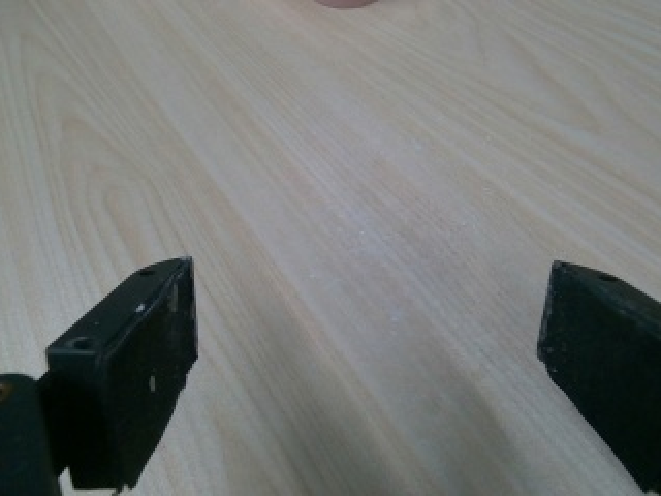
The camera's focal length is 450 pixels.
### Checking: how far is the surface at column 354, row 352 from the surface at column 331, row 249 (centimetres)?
3.7 cm

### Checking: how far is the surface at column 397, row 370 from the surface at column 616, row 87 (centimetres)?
15.2 cm

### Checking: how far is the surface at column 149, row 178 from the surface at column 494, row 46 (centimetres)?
16.0 cm

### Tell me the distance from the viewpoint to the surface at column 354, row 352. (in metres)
0.134 m

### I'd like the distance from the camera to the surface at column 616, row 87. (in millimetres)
186 mm

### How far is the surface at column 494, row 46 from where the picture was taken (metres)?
0.202 m

